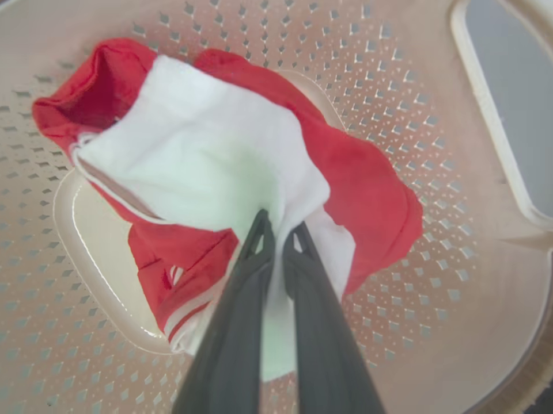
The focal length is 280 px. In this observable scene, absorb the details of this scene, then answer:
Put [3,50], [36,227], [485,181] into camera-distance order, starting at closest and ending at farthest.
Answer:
[3,50] < [485,181] < [36,227]

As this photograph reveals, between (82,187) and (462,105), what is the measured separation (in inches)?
10.39

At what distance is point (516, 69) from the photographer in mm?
235

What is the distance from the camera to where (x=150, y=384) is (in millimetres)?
224

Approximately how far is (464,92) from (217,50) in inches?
5.37

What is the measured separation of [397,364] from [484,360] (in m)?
0.045

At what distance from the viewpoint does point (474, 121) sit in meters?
0.128

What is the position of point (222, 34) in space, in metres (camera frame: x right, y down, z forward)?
(-0.030, -0.095, 0.153)

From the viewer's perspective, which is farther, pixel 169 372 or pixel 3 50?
pixel 169 372

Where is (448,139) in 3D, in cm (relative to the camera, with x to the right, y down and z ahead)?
(9.2, -3.6, 14.7)

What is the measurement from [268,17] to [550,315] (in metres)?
0.199

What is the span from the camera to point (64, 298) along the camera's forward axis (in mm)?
209

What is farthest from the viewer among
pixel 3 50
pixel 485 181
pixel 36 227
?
pixel 36 227

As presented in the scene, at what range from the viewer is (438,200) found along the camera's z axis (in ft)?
0.576

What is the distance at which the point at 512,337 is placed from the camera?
5.06 inches

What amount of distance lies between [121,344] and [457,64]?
29.5 centimetres

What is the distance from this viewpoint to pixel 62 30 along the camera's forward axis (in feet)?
0.359

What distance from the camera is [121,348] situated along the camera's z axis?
232mm

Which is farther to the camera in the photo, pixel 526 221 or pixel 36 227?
pixel 36 227

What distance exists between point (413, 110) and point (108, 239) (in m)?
0.249

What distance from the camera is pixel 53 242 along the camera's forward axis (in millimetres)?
213

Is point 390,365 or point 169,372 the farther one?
point 169,372

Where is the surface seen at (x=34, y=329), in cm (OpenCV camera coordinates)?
(-15.6, 7.9, 18.3)
